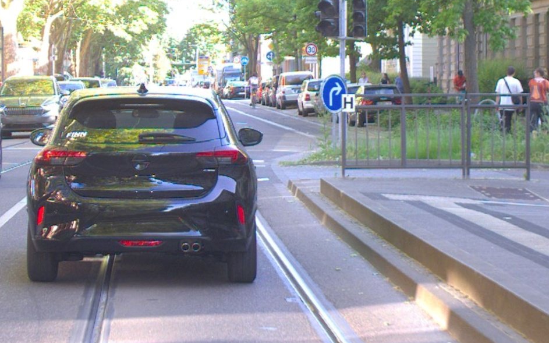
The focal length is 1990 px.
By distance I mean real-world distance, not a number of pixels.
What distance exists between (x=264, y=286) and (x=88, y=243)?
138 cm

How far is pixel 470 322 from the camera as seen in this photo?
1152cm

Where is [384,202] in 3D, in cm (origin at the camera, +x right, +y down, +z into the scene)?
(104, 29, 1892)

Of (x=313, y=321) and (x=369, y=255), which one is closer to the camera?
(x=313, y=321)

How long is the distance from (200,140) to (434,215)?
3.53 meters

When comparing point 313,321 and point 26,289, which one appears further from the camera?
point 26,289

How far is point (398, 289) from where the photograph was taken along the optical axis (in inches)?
560

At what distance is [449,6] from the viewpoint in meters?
51.8

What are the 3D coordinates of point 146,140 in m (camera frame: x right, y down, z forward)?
(-0.90, -0.21, 14.00)

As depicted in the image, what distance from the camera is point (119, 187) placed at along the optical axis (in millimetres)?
14001

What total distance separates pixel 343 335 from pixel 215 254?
2.19 m

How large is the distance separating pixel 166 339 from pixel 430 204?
7435mm

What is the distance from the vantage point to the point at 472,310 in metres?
11.9

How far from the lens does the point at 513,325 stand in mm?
11101

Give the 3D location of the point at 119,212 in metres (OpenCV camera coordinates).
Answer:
(-1.07, 0.28, 13.75)

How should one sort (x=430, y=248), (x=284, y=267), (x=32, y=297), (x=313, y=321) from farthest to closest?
(x=284, y=267) → (x=430, y=248) → (x=32, y=297) → (x=313, y=321)

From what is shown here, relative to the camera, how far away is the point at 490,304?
40.0 feet

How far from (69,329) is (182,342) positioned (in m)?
0.89

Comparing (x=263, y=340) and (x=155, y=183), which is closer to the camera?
(x=263, y=340)

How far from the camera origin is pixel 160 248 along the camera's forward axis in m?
13.8

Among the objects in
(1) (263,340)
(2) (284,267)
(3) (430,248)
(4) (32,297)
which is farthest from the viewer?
(2) (284,267)

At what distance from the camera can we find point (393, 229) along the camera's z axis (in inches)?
682

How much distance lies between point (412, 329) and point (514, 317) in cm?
89
